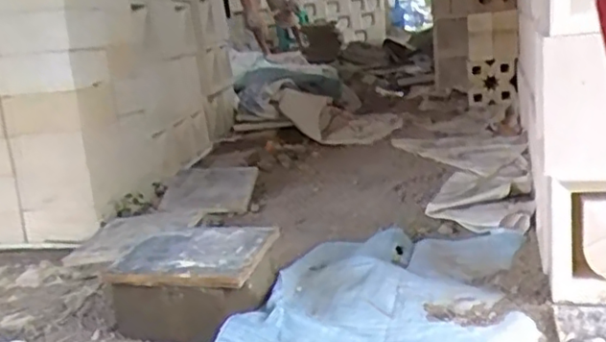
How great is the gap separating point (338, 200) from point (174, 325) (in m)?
0.87

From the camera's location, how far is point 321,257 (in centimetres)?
136.5

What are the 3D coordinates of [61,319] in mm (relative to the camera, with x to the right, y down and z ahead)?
(-434, 266, 1159)

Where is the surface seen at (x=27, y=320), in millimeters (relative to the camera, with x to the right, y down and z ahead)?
(-503, 272, 1176)

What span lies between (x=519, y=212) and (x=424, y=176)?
1.941 feet

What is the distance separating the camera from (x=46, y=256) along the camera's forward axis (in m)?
1.57

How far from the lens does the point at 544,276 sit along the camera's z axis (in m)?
1.11

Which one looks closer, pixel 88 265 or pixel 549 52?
pixel 549 52

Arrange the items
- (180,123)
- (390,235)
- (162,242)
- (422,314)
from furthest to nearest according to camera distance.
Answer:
(180,123) → (390,235) → (162,242) → (422,314)

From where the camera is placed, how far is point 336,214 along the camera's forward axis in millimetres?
1730

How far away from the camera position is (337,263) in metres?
1.31

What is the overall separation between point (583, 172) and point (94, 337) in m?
0.83

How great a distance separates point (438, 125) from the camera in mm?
2731

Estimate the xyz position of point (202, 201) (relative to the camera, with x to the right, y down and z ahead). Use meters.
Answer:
(-0.281, 0.085, 1.807)

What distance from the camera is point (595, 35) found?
36.54 inches

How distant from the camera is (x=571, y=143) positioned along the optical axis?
950mm

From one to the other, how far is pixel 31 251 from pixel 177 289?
2.506ft

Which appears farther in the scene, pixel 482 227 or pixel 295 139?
pixel 295 139

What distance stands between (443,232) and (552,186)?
1.542 feet

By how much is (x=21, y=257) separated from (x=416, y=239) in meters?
0.96

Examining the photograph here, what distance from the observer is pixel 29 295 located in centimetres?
132.8

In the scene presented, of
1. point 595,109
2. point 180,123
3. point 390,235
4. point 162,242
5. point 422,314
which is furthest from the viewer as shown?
point 180,123

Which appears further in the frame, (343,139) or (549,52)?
(343,139)
